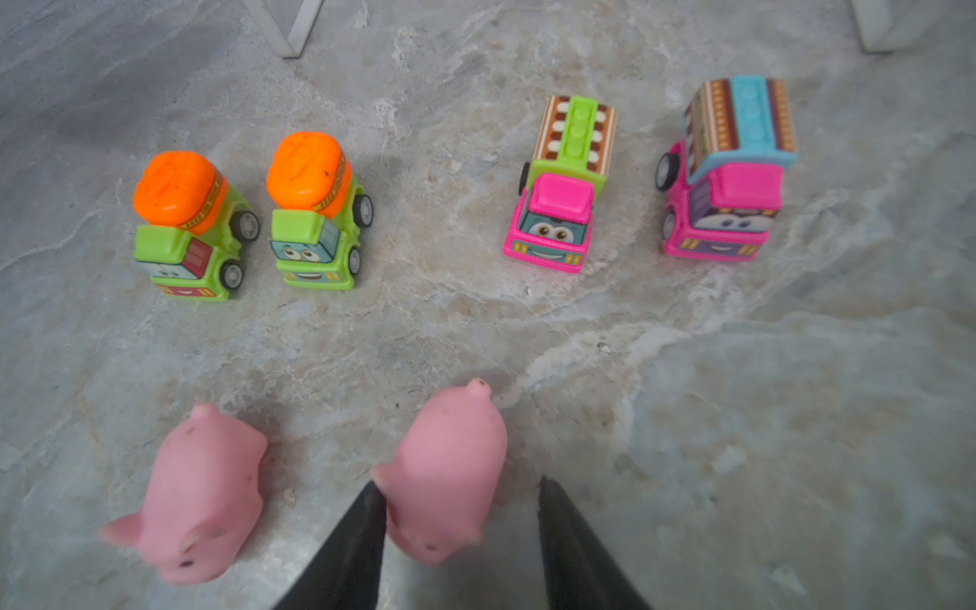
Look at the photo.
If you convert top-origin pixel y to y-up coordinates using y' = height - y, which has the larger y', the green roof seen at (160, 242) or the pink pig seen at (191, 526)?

The green roof.

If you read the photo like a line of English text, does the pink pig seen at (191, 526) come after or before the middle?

Before.

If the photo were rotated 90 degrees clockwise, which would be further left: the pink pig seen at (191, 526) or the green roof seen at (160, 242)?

The pink pig.

